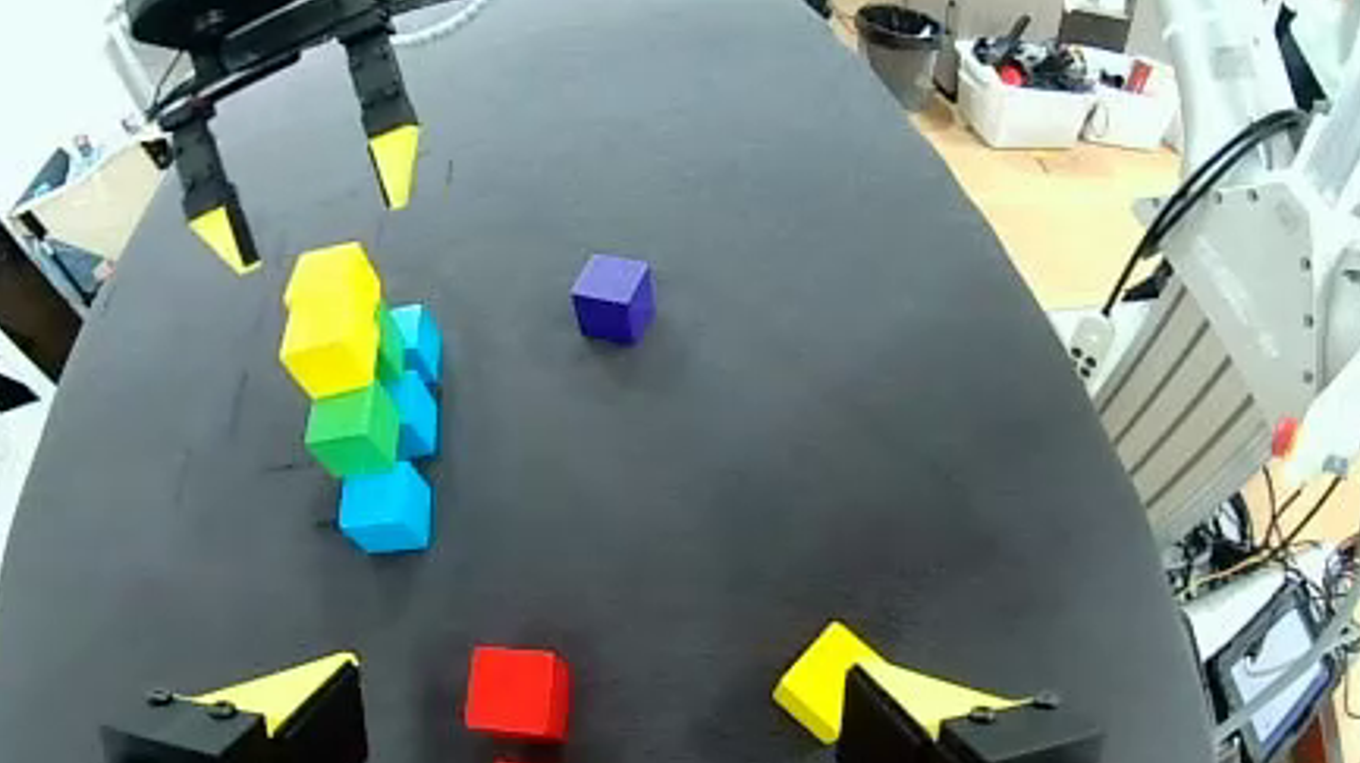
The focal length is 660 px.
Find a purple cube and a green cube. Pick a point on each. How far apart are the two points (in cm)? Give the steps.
Purple cube: pixel (614, 287), depth ≈ 31.3 cm
Green cube: pixel (356, 428), depth ≈ 25.2 cm
Offset across the image ≈ 12.4 cm
Depth offset = 31.3 - 25.2 = 6.1 cm
Straight-line distance = √(offset across the image² + depth offset²) = √(12.4² + 6.1²) = 13.8 cm
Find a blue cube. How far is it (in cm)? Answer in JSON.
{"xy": [384, 507], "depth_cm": 26.6}
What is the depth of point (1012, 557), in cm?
24.1
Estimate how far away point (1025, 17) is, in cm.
137.0
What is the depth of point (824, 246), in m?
0.353
